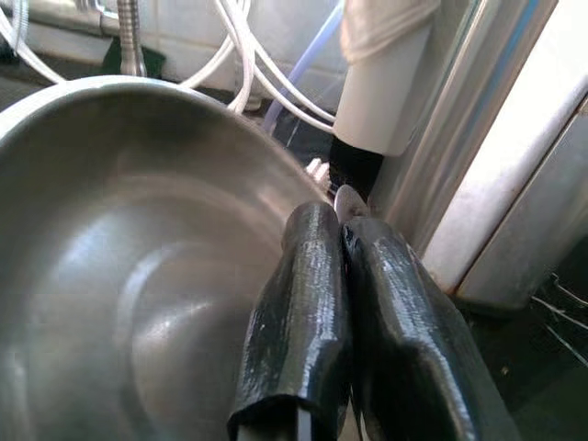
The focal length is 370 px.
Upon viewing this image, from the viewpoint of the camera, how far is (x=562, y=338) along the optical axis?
0.248 meters

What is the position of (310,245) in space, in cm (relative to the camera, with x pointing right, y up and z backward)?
(0.4, -0.5, -7.0)

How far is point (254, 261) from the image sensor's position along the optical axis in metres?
0.162

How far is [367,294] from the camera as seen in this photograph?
0.207 ft

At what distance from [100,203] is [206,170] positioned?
0.049 metres

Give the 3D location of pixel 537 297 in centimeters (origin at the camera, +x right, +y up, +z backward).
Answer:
(18.8, -6.1, -27.5)

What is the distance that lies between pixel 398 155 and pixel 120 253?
7.29 inches

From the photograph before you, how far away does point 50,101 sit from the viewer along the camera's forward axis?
0.313 ft

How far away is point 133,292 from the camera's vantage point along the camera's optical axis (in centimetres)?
12.2

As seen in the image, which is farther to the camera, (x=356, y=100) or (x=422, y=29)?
(x=356, y=100)

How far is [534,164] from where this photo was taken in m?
0.190

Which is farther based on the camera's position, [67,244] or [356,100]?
[356,100]

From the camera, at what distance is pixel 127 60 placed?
0.882 ft

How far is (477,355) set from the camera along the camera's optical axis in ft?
0.191

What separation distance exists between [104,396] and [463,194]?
0.637 feet

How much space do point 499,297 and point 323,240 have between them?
0.226 meters

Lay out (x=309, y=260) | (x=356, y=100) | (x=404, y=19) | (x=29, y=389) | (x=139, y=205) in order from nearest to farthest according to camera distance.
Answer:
(x=309, y=260)
(x=29, y=389)
(x=139, y=205)
(x=404, y=19)
(x=356, y=100)

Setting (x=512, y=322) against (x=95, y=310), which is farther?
(x=512, y=322)

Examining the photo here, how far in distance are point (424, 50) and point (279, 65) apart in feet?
0.580

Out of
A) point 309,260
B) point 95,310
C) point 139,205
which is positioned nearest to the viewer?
point 309,260

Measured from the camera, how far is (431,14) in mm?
243

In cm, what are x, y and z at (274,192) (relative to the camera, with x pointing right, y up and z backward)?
(-0.9, 1.2, -17.4)

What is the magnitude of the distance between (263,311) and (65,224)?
0.087 m
